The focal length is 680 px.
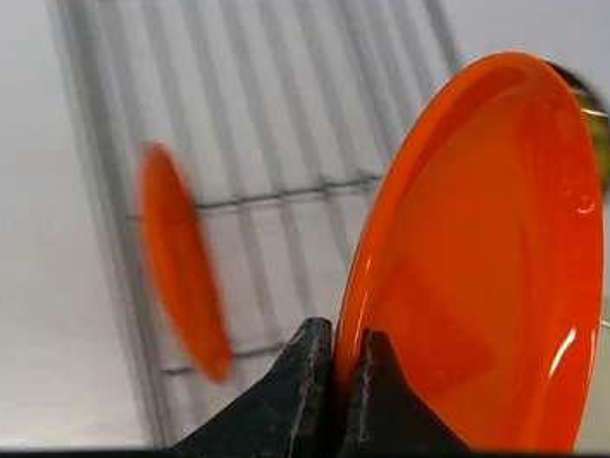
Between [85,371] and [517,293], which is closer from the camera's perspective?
[517,293]

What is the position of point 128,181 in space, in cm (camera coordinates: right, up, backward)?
(-12.6, 3.3, -50.4)

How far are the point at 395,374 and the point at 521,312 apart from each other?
118 mm

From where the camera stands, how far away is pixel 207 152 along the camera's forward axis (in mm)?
525

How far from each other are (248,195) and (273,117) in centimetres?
7.0

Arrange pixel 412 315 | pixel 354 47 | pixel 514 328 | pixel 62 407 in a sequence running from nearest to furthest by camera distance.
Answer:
pixel 412 315 < pixel 514 328 < pixel 62 407 < pixel 354 47

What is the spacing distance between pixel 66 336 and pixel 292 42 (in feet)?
0.964

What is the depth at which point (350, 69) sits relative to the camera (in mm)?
581

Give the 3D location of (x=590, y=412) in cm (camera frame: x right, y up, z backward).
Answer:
(23.1, -14.8, -52.0)

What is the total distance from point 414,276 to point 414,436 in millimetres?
96

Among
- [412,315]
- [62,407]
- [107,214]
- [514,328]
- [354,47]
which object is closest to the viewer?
[412,315]

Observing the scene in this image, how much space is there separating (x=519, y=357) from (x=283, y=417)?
14.2cm

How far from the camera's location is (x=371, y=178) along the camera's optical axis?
550 millimetres

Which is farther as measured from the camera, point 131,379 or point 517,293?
point 131,379

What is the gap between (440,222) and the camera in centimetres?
18.3

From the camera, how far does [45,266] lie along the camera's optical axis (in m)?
0.472

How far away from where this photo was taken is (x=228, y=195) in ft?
1.695

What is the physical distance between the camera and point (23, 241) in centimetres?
47.4

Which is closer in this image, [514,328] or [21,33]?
[514,328]

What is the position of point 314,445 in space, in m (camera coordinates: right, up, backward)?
(0.001, -0.029, -0.091)

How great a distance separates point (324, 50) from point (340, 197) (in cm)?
13.3

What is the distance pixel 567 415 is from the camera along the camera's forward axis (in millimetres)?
212

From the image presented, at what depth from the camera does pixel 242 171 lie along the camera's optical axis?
52.6 cm
